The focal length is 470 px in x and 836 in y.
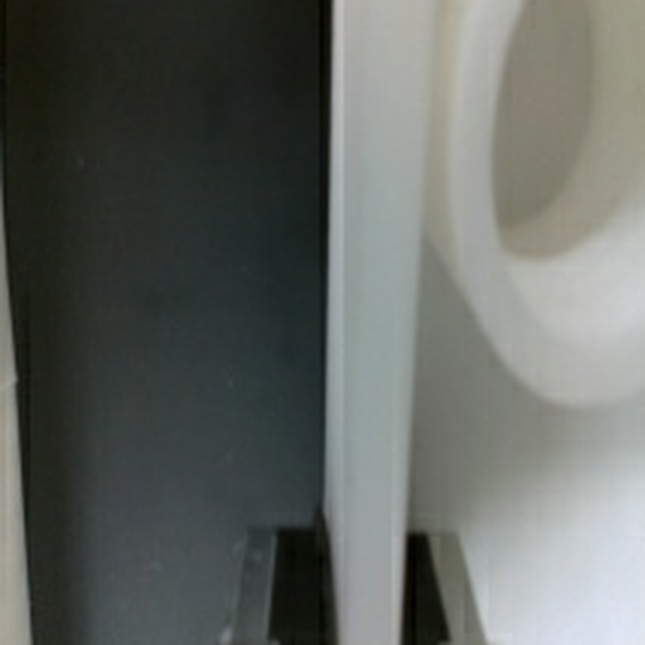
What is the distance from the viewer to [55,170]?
0.131 metres

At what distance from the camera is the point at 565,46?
110 mm

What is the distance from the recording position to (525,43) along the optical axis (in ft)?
0.364

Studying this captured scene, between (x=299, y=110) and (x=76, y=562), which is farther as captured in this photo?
(x=76, y=562)

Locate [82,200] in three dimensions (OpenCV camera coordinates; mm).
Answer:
(-66, -19, 131)

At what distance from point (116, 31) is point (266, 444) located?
0.073 m

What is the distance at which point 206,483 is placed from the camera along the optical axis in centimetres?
13.3

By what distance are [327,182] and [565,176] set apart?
0.058 metres

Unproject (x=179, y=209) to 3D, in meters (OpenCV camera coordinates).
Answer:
(-0.038, -0.017, 0.128)

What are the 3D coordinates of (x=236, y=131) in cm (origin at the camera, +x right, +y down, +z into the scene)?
(-2.2, -2.8, 12.4)

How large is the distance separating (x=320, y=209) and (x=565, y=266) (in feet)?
0.197

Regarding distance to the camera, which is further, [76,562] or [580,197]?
[76,562]

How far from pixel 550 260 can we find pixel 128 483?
117mm

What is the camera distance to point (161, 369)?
132 mm

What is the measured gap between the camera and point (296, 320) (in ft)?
0.417

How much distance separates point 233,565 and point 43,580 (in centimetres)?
6.0

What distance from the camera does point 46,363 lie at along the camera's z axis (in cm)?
13.7

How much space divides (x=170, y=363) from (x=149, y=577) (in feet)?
0.119

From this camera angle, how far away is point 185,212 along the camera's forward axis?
0.128m

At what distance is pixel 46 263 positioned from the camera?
13.4 cm

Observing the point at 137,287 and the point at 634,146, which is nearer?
the point at 634,146
